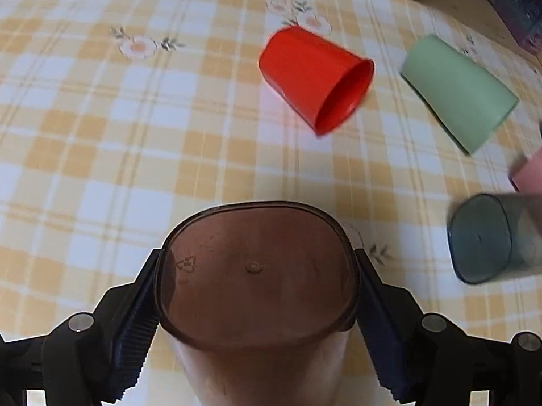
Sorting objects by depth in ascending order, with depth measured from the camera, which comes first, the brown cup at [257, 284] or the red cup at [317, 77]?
the brown cup
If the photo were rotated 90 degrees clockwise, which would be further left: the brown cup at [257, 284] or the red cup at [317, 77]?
the brown cup
